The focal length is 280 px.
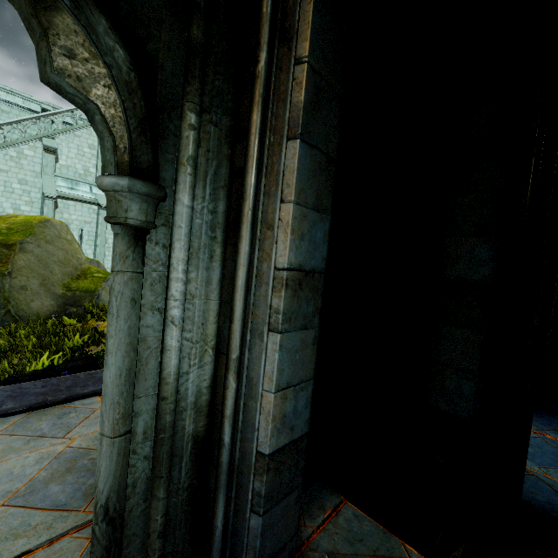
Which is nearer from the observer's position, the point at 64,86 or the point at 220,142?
the point at 64,86

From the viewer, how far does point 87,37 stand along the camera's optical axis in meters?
1.07

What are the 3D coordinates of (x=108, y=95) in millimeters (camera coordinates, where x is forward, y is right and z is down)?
(1142, -697, -751)

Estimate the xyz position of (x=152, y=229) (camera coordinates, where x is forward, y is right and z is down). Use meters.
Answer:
(1.32, -0.60, -0.23)

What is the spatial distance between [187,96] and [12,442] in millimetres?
3484

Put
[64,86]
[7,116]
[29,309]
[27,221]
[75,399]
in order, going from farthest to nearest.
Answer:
[7,116] > [27,221] > [29,309] > [75,399] > [64,86]

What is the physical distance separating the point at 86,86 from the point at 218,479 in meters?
1.84

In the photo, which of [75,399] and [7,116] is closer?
[75,399]

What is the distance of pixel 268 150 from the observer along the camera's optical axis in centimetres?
137

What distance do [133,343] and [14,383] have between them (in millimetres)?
3939

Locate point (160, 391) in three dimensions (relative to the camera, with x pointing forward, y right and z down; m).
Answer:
(1.32, -0.56, 0.53)

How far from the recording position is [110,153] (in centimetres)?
117

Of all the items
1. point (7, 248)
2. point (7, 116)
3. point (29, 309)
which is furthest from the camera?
point (7, 116)

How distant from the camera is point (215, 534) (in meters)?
1.42

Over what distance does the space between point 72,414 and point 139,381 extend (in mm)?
2720

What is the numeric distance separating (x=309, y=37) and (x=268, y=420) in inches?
74.1

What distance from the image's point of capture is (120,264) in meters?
1.25

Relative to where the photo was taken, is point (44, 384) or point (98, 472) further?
point (44, 384)

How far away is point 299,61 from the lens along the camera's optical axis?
135cm

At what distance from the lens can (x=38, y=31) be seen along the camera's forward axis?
98 cm

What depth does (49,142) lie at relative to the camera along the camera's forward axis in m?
18.7

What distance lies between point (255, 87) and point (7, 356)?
6.08 meters

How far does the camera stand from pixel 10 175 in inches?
705
